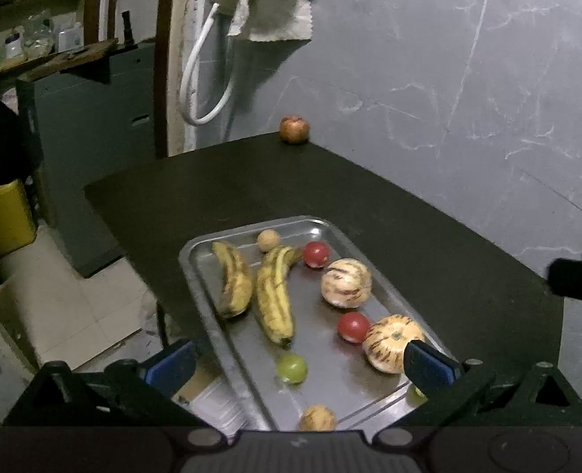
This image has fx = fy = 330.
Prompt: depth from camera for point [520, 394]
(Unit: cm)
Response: Approximately 6.4 cm.

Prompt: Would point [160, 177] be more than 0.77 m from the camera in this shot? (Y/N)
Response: N.

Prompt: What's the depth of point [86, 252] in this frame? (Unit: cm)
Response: 114.2 cm from the camera.

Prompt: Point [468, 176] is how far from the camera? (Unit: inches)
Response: Close to 19.8 in.

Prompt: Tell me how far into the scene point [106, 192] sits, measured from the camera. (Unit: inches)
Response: It's about 17.7 in away.

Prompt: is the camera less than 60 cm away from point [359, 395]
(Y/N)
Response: Y.

